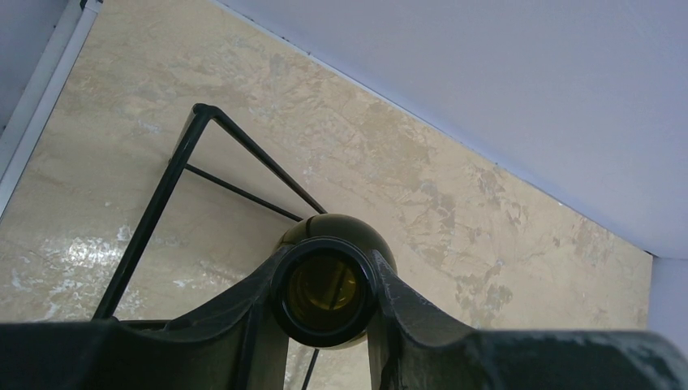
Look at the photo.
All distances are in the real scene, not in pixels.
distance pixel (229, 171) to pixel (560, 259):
58 cm
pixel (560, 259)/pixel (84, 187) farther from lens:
pixel (560, 259)
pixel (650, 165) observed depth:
44 cm
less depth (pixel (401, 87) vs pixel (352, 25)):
pixel (352, 25)
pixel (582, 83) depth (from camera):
33 cm
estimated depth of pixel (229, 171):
34 cm
